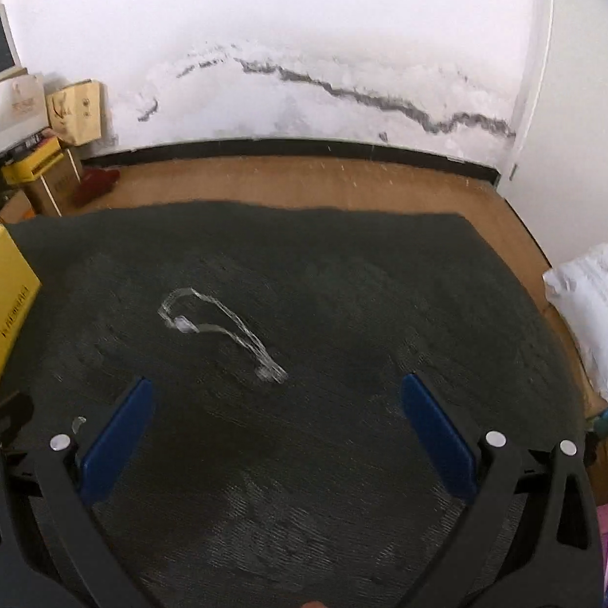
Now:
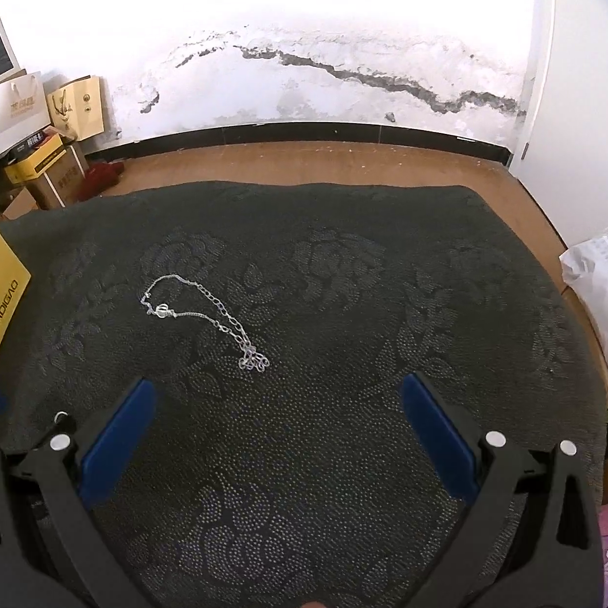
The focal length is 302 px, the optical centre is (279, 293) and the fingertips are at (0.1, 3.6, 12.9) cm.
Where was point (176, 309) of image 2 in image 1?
[196, 324]
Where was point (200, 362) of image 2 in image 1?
[222, 374]
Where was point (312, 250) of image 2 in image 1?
[321, 272]
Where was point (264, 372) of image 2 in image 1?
[282, 383]
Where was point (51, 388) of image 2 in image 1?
[69, 397]
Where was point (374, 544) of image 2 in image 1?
[378, 542]
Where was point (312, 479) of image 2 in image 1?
[326, 475]
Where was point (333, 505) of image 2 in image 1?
[345, 500]
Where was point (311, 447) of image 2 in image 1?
[324, 449]
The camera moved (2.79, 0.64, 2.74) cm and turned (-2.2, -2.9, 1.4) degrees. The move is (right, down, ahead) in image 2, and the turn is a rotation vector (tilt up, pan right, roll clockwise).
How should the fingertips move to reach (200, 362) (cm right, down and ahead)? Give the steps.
In image 1: (222, 374)
Lens distortion: small
With the camera's turn undone = (222, 374) rotated by (2.2, 2.9, -1.4) degrees = (240, 362)
Parallax in x = 240 - 200 = 40 px
Pixels from centre = 240 - 279 = -39 px
Depth = (focal length · move right - pixels from centre · move ahead) / parallax = (302 · 2.79 - (-39) · 2.74) / 40 = (842.58 - (-106.86)) / 40 = 949.44 / 40 = 23.7 cm
Right of the camera ≈ -6.5 cm
Down from the camera ≈ 5.7 cm
Offset = (right, down, depth) - fingertips = (-6.5, 5.7, 23.7) - (0.1, 3.6, 12.9) = (-6.6, 2.1, 10.8) cm
Would closing now pinch that exact spot? no
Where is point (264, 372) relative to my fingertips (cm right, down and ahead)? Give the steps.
In image 1: (282, 383)
Lens distortion: small
With the camera's turn undone = (282, 383) rotated by (2.2, 2.9, -1.4) degrees = (299, 370)
Parallax in x = 299 - 264 = 35 px
Pixels from centre = 299 - 279 = 20 px
Depth = (focal length · move right - pixels from centre · move ahead) / parallax = (302 · 2.79 - 20 · 2.74) / 35 = (842.58 - 54.8) / 35 = 787.78 / 35 = 22.5 cm
Right of the camera = (x - centre x) · depth / focal length = (264 - 279) · 22.5 / 302 = -1.1 cm
Down from the camera = (y - centre y) · depth / focal length = (372 - 293) · 22.5 / 302 = 5.9 cm
Offset = (right, down, depth) - fingertips = (-1.1, 5.9, 22.5) - (0.1, 3.6, 12.9) = (-1.2, 2.3, 9.6) cm
Would closing now pinch that exact spot? no
